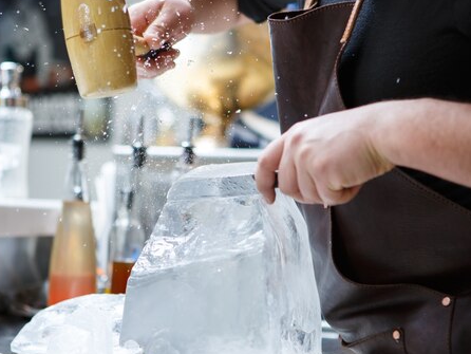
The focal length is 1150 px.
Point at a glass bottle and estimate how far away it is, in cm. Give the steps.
Position in the image: (73, 237)
Endpoints: (69, 298), (79, 135)
Span in pixels = sqrt((79 - 69)^2 + (298 - 135)^2) = 163 px
Real span: about 27.3 cm
Distance from the camera = focal length * real span / span in pixels = 1150 * 27.3 / 163 = 192.6 cm
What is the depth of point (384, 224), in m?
1.422
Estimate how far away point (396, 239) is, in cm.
141.4
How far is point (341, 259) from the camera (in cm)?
147.2
